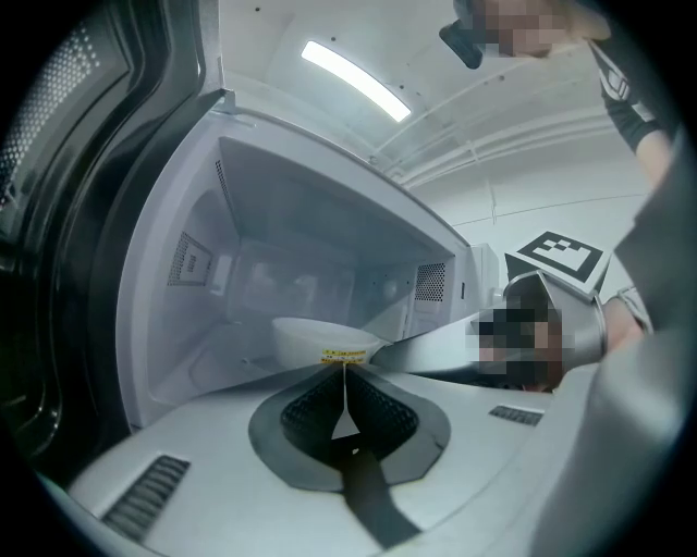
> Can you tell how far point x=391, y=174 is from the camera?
237.8 centimeters.
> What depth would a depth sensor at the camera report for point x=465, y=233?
178.1 centimeters.
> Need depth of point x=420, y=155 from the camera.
216.7 centimeters.
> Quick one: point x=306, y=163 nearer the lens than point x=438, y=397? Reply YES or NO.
NO.
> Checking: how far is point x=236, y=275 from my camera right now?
29.6 centimeters.
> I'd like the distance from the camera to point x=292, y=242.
30.5 centimeters.
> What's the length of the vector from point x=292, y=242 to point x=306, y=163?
21.5 centimeters.
